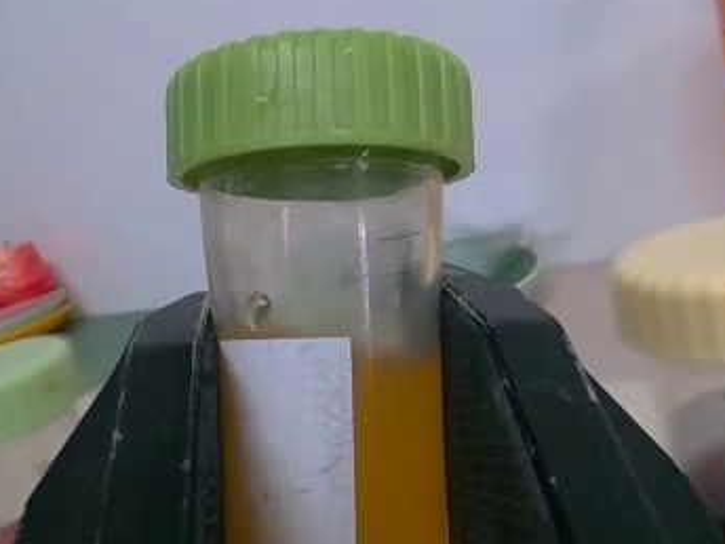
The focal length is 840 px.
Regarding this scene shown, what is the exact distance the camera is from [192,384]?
0.074 m

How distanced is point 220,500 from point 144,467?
13mm

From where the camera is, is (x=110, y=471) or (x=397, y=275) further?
(x=397, y=275)

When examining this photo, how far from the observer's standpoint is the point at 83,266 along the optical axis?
72.6 cm

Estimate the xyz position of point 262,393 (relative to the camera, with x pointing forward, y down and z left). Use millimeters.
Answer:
(82, 12, 10)

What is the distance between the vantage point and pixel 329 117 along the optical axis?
0.078 m

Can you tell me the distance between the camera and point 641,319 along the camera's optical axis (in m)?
0.135

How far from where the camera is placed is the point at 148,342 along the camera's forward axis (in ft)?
0.262

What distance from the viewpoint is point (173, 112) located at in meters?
0.086

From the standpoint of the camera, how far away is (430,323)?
89 mm

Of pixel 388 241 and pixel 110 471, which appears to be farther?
pixel 388 241

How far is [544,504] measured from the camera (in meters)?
0.063

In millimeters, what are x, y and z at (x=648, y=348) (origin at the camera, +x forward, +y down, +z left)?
(136, 12, -43)

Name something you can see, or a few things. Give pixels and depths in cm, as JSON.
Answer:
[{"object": "yellow-filled test tube", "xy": [317, 382], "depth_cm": 8.1}]

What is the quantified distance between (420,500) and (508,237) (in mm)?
481

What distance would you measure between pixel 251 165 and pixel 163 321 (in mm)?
19

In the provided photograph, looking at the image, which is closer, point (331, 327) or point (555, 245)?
point (331, 327)

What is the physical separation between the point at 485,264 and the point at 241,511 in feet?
1.311
